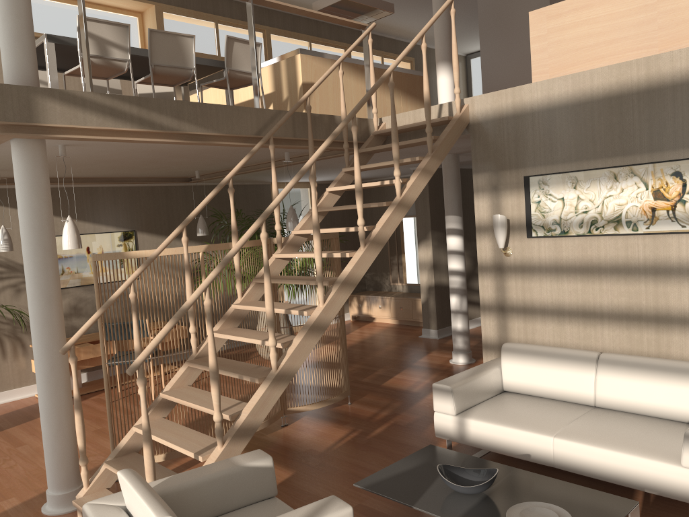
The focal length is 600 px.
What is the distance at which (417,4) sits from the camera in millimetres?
9586

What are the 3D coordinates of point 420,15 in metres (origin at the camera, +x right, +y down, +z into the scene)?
(1.30, -4.13, 10.16)

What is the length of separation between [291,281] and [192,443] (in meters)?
1.30

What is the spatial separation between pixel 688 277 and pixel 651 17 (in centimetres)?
181

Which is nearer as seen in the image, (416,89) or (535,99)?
(535,99)

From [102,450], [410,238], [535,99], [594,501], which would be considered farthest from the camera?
[410,238]

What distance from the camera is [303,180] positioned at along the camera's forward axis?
938 centimetres

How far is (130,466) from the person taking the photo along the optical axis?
3.69 meters

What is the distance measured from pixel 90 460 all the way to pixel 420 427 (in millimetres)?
2665

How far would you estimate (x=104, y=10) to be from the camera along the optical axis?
774cm

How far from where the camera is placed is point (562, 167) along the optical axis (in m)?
4.49

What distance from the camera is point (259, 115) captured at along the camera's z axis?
4820mm

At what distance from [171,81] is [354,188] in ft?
6.79

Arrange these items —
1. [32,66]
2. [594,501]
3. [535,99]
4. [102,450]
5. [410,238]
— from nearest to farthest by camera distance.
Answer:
[594,501], [32,66], [535,99], [102,450], [410,238]

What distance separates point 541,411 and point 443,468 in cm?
108

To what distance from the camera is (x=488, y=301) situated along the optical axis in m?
5.07

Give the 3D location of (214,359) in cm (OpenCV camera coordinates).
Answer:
(-72, 56, 330)

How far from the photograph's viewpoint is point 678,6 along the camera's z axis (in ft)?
13.2

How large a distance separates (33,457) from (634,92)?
17.6 ft

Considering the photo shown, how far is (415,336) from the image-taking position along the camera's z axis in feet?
28.2

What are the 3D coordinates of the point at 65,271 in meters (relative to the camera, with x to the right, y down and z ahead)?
(-3.32, 0.16, 7.09)

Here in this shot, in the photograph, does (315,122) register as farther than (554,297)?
Yes

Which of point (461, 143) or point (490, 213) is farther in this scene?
point (461, 143)
